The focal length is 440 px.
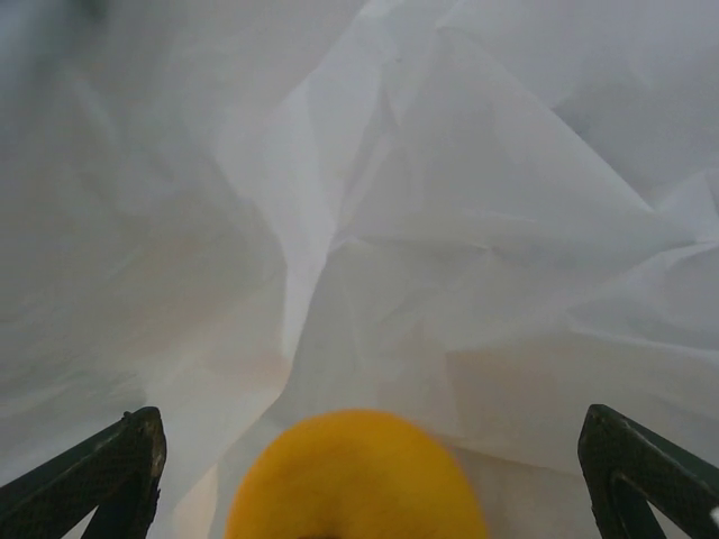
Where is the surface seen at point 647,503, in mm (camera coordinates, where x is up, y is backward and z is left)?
(-43, -80, -52)

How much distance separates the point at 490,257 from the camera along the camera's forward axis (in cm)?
21.0

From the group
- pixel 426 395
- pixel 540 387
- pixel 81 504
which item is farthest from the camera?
pixel 426 395

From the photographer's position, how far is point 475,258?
216mm

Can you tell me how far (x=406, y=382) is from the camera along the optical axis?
20.8cm

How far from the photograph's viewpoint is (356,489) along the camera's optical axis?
0.416 feet

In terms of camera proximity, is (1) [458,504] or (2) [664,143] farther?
(2) [664,143]

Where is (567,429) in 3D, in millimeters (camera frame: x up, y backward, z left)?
(-56, -152, -71)

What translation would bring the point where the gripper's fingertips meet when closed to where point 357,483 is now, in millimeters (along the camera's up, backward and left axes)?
(-27, -33, 4)

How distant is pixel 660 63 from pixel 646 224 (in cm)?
8.9

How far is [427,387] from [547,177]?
0.381 feet

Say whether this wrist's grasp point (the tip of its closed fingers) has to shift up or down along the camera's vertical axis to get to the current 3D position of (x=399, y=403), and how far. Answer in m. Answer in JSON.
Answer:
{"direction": "down", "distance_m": 0.027}

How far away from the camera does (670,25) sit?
0.209 meters

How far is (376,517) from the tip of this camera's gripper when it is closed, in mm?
44

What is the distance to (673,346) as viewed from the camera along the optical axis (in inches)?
5.67

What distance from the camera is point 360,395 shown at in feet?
0.733

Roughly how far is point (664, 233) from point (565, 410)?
0.076m

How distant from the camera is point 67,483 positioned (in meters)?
0.066

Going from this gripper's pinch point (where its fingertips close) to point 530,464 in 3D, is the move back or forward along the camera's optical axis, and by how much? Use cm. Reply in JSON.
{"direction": "forward", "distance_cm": 5.9}

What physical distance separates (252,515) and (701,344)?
0.495 feet

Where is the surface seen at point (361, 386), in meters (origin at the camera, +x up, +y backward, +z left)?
(-0.060, -0.226, 0.001)

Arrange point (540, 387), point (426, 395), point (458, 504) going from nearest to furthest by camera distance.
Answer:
point (458, 504) < point (540, 387) < point (426, 395)

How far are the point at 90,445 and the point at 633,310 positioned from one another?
0.167 meters

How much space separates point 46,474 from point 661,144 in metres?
0.224

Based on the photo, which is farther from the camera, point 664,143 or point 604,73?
point 604,73

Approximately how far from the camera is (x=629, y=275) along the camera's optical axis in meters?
0.164

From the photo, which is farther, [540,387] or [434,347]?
[434,347]
